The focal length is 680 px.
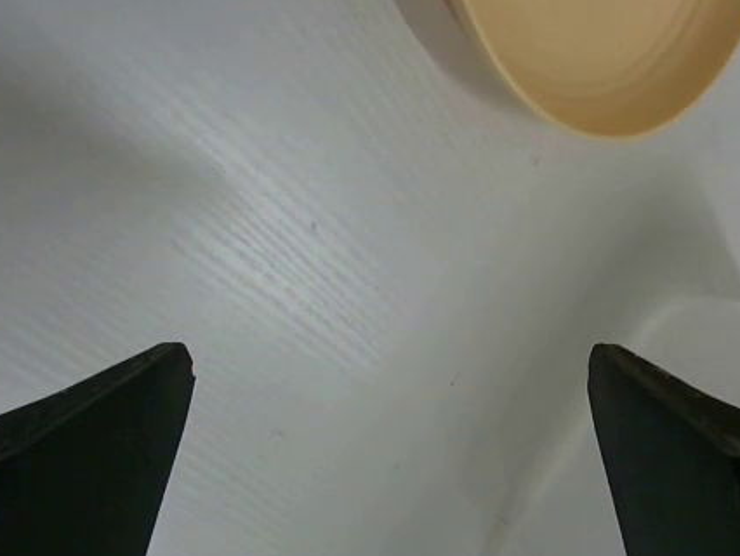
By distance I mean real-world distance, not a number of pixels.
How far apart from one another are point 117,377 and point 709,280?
0.35m

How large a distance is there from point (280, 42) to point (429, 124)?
63mm

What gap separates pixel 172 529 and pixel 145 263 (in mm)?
93

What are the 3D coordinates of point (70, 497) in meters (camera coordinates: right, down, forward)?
(-0.043, 0.031, 0.100)

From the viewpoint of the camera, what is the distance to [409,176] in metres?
0.24

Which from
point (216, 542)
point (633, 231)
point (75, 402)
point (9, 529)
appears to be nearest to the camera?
point (9, 529)

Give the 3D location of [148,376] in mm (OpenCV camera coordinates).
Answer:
(-40, 18, 128)

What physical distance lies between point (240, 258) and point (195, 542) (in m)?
0.10

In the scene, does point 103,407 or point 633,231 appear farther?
point 633,231

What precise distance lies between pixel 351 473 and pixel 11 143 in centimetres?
16.5

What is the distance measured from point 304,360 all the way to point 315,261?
0.04 m

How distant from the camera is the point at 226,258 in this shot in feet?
0.70

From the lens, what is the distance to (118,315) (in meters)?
0.20

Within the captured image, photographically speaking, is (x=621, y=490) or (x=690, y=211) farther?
(x=690, y=211)

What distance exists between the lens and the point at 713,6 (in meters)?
0.29

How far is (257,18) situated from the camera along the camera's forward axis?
0.20 meters

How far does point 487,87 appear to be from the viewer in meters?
0.25

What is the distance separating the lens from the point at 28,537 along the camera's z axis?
0.293ft

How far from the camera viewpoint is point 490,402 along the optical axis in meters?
0.30

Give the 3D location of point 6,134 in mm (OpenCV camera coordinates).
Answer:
(-88, -35, 172)

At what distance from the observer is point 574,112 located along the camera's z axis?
26.3 centimetres

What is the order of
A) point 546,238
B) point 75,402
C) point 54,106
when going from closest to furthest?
1. point 75,402
2. point 54,106
3. point 546,238

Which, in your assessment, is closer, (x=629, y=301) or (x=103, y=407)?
(x=103, y=407)
